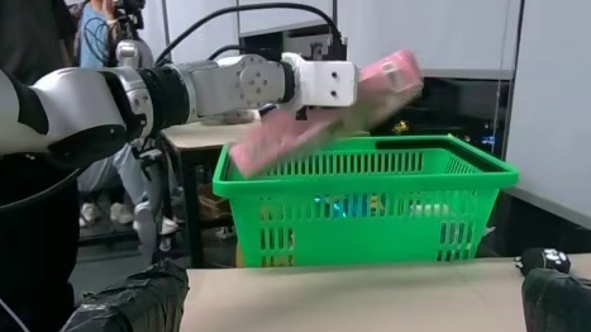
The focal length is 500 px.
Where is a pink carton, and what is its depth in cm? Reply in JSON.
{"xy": [390, 83], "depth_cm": 54.5}
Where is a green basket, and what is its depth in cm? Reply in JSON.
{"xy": [367, 198], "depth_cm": 64.3}
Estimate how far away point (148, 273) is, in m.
0.096
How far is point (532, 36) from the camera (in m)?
1.142
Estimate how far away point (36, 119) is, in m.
0.359
